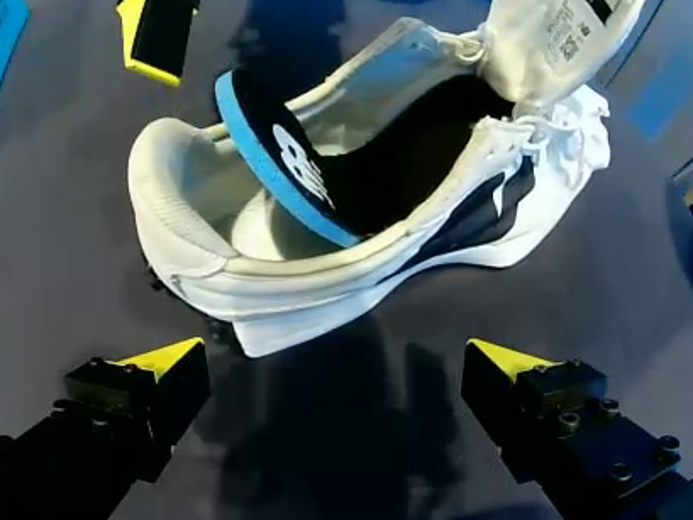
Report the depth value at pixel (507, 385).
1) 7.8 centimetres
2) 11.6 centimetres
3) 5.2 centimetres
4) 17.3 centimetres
1

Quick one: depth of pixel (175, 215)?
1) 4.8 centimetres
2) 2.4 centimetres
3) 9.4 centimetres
3

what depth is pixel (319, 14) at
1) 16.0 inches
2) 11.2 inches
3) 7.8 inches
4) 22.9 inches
2

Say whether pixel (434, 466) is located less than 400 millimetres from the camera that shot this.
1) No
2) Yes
2

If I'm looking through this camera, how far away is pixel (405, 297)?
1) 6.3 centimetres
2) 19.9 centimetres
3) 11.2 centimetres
2

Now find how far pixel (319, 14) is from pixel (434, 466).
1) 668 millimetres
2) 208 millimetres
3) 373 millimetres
3

